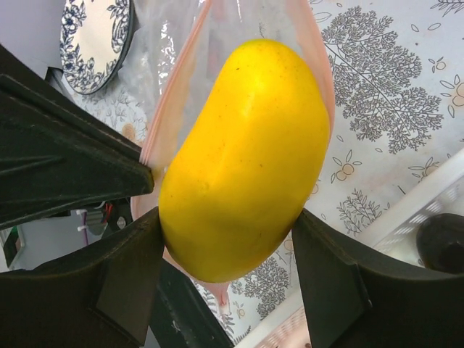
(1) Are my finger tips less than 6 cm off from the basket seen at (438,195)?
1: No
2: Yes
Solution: 1
